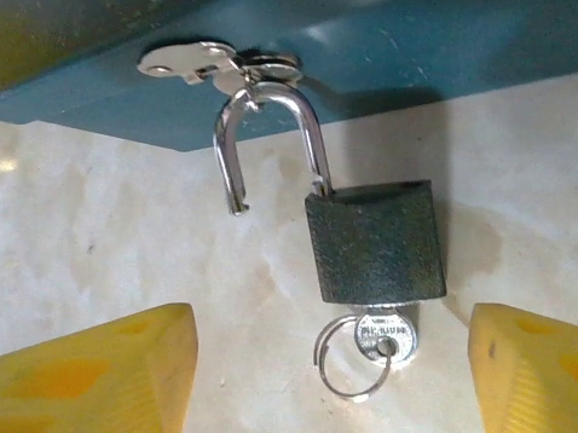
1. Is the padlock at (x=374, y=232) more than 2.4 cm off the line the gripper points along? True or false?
false
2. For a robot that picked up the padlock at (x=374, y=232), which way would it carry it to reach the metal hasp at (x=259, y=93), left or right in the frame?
left
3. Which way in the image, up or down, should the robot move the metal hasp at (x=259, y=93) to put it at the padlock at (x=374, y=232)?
down
